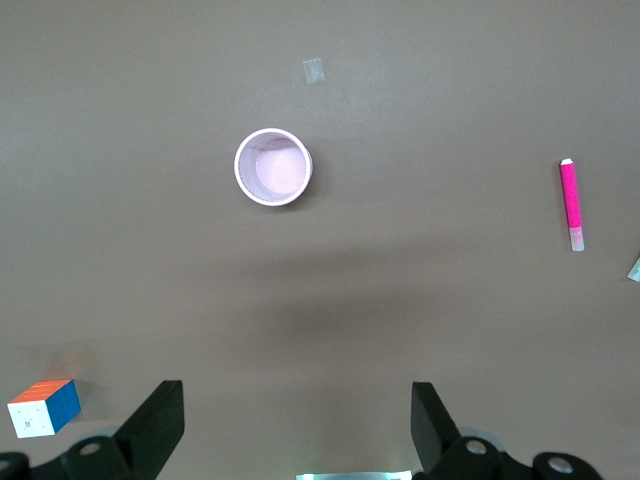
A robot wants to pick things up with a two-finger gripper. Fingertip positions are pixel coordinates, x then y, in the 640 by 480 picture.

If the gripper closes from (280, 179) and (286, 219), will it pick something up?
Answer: Yes

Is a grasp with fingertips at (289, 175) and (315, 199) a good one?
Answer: Yes

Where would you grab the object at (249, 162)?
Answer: [[289, 126], [304, 198]]

